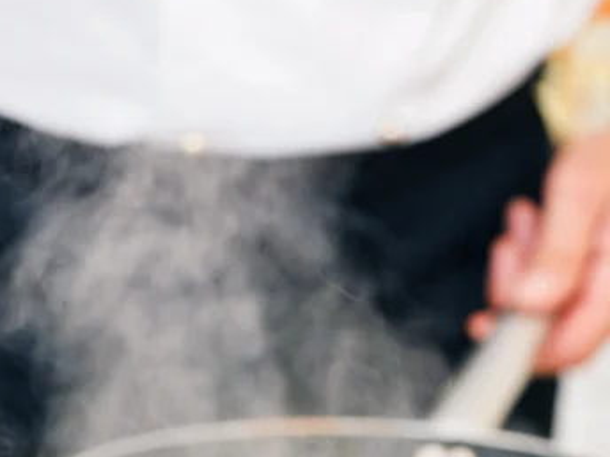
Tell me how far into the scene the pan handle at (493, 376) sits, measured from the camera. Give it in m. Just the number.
1.2
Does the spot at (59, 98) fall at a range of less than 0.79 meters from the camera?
No
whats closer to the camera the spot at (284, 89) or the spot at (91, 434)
spot at (284, 89)
